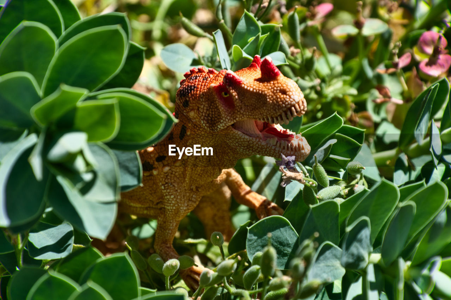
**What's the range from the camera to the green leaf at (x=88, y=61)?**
Approx. 6.9 inches

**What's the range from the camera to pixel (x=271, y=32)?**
Approx. 9.4 inches

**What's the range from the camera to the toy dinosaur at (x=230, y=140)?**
Approx. 8.6 inches

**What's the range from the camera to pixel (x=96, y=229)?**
Approx. 6.4 inches

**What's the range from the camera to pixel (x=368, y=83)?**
Approx. 11.7 inches

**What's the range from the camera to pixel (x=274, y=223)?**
Approx. 7.9 inches

